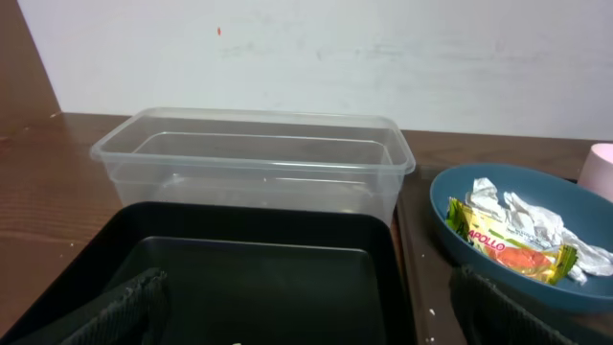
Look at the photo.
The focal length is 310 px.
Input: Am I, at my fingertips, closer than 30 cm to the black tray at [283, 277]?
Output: Yep.
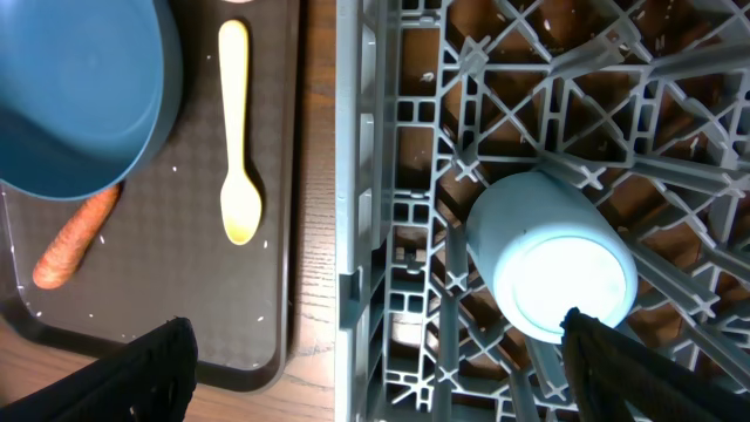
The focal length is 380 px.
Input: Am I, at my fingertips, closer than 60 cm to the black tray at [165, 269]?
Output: Yep.
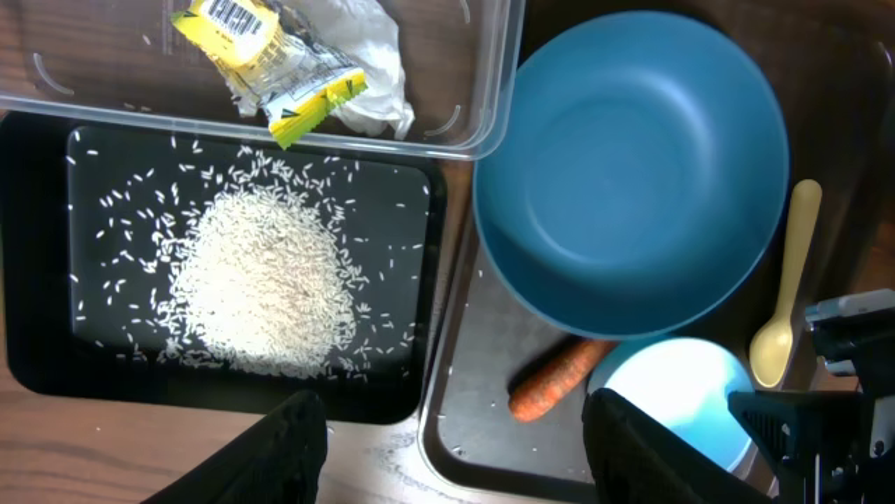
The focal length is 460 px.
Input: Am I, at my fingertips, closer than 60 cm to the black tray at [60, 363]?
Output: Yep.
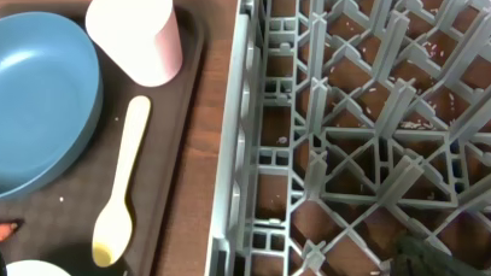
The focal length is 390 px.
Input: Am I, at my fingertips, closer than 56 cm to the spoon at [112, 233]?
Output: Yep.
